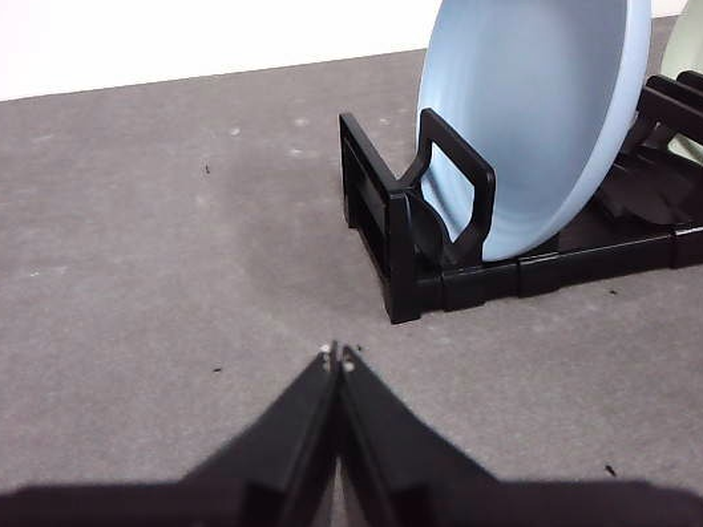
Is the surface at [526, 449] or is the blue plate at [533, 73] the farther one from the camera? the blue plate at [533, 73]
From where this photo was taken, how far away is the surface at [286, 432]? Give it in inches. 3.6 in
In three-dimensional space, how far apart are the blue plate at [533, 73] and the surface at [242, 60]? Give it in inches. 19.3 in
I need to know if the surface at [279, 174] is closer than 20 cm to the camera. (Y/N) N
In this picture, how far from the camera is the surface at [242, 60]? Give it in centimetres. 74.1 cm
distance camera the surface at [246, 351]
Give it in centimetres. 31.7 cm
